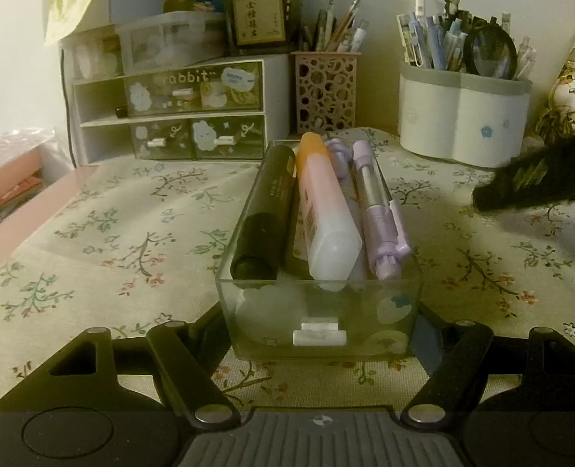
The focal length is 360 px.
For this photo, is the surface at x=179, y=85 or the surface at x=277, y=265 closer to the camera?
the surface at x=277, y=265

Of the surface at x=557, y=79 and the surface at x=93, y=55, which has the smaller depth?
the surface at x=93, y=55

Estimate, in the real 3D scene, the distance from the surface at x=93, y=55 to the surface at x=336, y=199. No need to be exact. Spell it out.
three hundred five millimetres

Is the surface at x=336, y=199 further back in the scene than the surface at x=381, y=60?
no

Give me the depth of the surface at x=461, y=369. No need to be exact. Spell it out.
seventy-one millimetres

